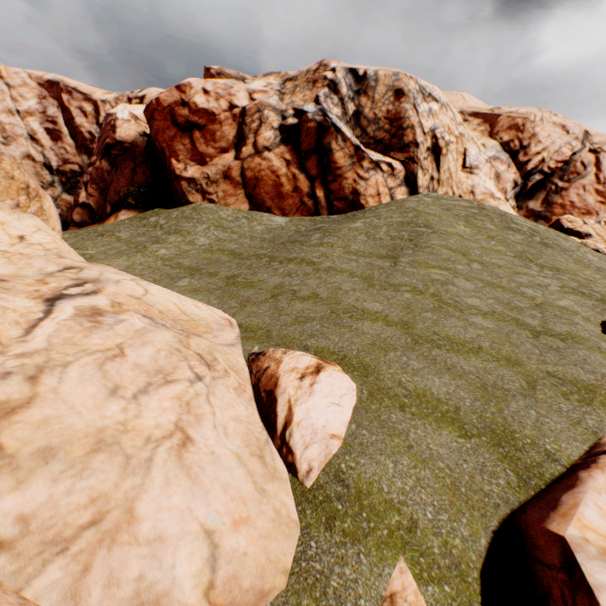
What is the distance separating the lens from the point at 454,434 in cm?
640

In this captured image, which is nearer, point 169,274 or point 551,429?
point 551,429

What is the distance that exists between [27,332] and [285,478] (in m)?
5.78

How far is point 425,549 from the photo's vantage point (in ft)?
14.5

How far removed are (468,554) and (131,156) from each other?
39.2 metres

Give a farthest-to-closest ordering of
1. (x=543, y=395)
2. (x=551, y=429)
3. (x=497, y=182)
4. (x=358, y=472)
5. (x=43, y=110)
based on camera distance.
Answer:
(x=43, y=110), (x=497, y=182), (x=543, y=395), (x=551, y=429), (x=358, y=472)

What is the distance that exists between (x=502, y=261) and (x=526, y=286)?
3000mm

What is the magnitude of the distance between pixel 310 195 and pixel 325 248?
37.0 ft

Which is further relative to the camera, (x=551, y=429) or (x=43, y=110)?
(x=43, y=110)

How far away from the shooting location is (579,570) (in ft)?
11.8

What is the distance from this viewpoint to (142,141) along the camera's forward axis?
33.0 meters

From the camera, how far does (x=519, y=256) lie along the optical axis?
18062 millimetres

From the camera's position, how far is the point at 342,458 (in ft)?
18.5

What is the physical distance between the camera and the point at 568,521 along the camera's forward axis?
4141 mm

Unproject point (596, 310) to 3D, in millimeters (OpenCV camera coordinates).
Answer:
(12740, 309, 13172)

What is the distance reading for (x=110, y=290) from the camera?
27.0ft

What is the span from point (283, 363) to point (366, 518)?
3.97 metres

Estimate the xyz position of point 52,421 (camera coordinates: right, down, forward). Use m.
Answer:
(-3.83, 1.82, 4.64)

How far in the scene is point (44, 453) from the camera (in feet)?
14.1

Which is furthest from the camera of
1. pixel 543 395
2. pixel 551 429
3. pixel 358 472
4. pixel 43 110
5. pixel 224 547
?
pixel 43 110

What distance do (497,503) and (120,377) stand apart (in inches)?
281

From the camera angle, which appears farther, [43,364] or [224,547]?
[43,364]

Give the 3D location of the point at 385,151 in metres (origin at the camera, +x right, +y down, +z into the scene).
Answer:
(7.76, -14.24, 28.39)
